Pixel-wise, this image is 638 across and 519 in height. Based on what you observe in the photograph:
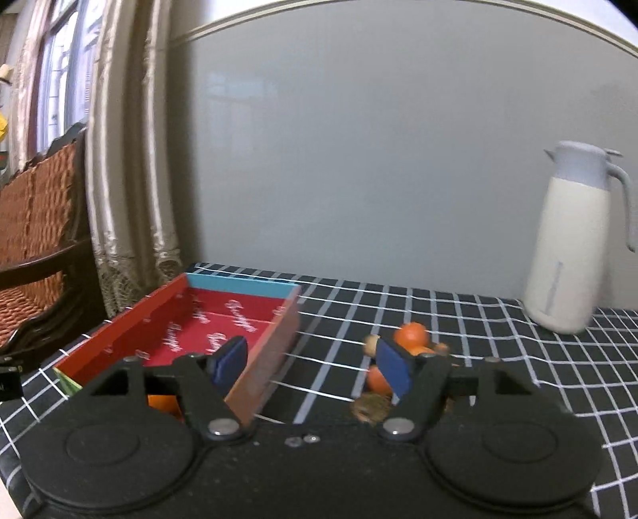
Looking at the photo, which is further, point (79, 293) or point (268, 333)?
point (79, 293)

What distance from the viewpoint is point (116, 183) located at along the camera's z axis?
50.2 centimetres

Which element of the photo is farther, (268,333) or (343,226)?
(343,226)

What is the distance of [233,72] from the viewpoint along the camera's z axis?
48.6 cm

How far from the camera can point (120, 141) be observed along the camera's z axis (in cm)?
48.2

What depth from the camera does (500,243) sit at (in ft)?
1.376

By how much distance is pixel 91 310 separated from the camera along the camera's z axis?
62.0 cm

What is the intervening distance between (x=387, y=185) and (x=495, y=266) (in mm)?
229

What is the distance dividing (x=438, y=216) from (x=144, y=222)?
600 millimetres

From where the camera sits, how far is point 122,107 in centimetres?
46.0

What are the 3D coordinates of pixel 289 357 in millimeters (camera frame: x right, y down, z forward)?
(-24, 93, 311)

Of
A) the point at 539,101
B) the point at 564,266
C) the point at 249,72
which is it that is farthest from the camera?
the point at 249,72

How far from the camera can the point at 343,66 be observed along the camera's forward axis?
0.417 metres

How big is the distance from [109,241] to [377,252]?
0.545 m

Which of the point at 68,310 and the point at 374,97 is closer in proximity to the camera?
the point at 374,97

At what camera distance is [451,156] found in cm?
40.8

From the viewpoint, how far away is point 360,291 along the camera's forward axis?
1.523ft

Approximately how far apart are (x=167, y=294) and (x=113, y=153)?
37.9 centimetres

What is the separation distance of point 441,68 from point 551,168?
24.0cm

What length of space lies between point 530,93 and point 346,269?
0.462 m

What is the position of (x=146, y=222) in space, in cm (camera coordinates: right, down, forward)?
(-37.3, -11.0, 59.3)

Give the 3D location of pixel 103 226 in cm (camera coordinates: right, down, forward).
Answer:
(-44.8, -9.5, 52.2)

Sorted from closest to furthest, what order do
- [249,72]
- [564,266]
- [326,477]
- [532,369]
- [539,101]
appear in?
[326,477]
[532,369]
[564,266]
[539,101]
[249,72]
